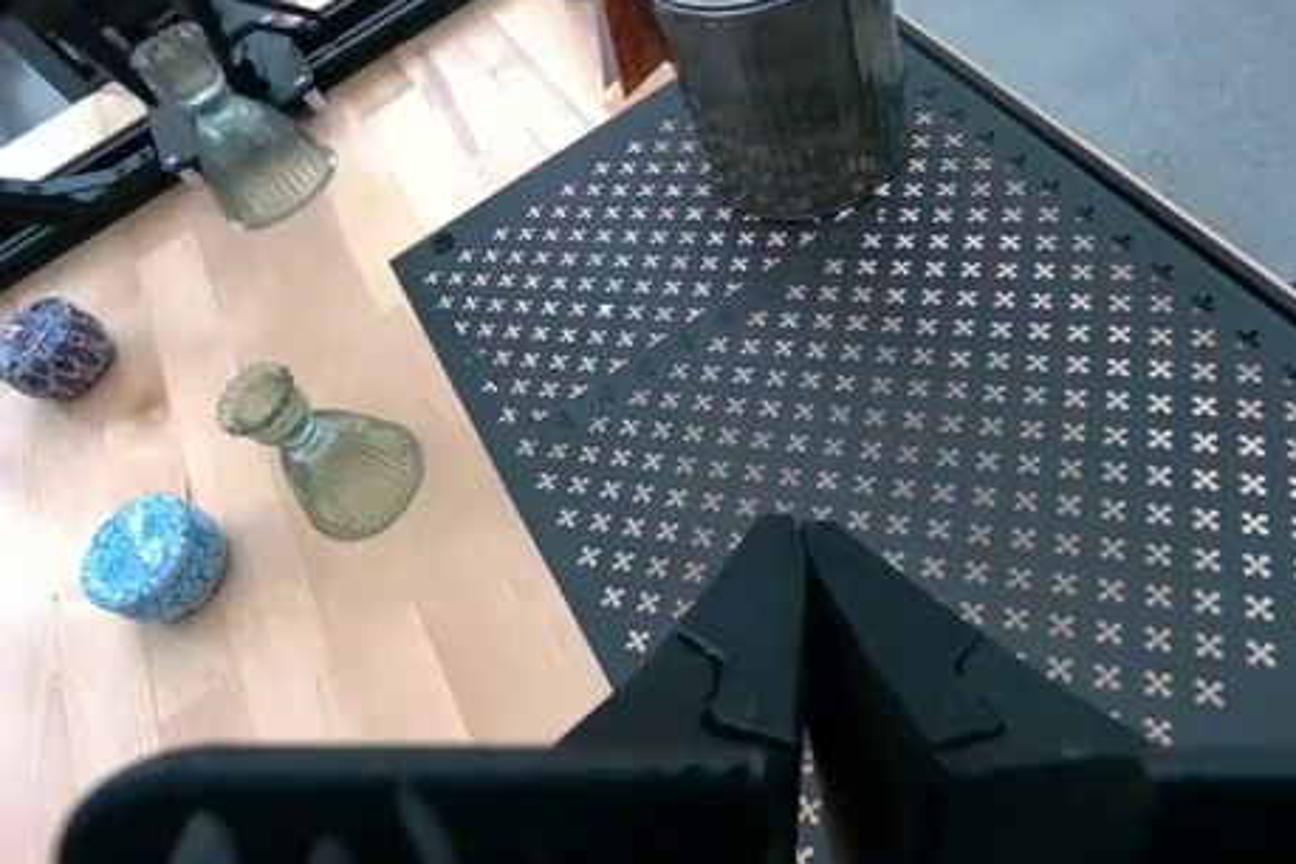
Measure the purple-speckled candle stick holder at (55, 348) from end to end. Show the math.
Physical size ≈ 6.0 cm
Edge pixels: (27, 392), (77, 308)
Size in the image = √((77 - 27)² + (392 - 308)²) = 98 px
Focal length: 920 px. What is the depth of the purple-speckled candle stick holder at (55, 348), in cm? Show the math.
Depth = focal length · physical size / size in the image = 920 · 6.0 / 98 = 56.3 cm
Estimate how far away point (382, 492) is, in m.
0.473
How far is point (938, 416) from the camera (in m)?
0.274
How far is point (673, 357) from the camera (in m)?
0.311
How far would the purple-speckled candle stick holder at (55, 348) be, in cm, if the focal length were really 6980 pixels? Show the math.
Depth = focal length · physical size / size in the image = 6980 · 6.0 / 98 = 427.3 cm
